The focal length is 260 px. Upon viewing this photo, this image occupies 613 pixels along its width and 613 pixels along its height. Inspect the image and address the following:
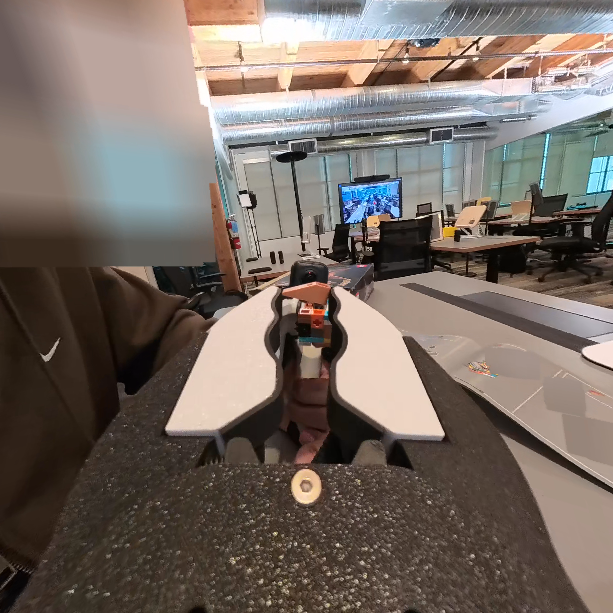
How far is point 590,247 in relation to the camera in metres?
2.90

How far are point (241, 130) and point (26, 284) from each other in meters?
5.40

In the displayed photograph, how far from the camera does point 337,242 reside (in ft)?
14.94

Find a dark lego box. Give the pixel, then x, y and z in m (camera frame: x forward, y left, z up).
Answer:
(351,278), at (0.626, -0.110, 0.067)

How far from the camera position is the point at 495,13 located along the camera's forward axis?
2274mm

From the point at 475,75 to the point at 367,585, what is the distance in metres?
6.60

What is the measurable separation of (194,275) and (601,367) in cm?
183.0

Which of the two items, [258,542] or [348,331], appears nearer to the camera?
[258,542]

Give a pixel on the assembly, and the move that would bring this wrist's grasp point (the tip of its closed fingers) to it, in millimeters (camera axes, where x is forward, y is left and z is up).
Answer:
(313, 323), offset (6, -5, -18)

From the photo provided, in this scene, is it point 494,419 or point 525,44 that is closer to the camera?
point 494,419

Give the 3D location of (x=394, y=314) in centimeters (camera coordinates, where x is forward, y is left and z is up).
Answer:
(57.3, -19.5, -1.7)

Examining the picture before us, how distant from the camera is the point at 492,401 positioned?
0.25 meters

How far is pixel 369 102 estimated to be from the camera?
4.24m

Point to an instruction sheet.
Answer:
(497,381)

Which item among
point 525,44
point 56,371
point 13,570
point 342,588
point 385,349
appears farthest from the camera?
point 525,44

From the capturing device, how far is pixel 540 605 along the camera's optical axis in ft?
0.12

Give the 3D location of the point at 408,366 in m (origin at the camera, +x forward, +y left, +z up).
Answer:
(0.082, -0.033, -0.019)

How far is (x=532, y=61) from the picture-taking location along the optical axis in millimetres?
4138

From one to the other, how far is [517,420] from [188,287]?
2.23 m

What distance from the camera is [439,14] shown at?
2.17 meters
